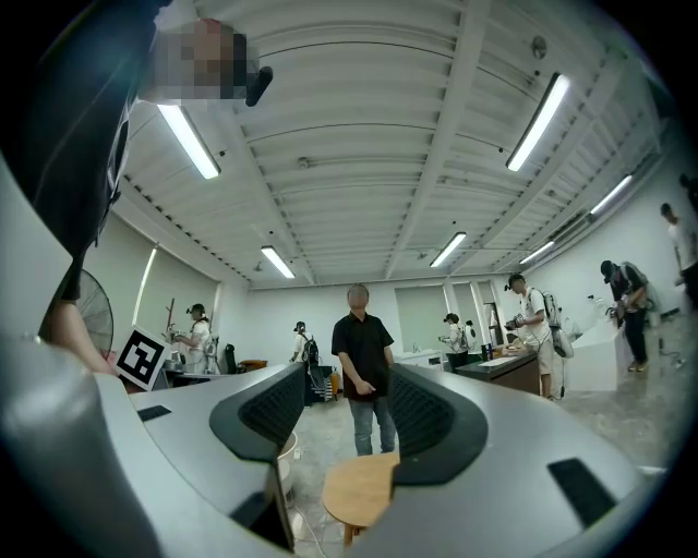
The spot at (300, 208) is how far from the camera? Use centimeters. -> 203.0 cm
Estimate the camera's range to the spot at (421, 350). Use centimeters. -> 356.6 cm
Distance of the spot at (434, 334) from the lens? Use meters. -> 3.742 m
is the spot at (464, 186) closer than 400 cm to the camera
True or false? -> True
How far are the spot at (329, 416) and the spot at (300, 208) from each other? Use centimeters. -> 295.7 cm
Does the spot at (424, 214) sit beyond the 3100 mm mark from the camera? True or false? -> False
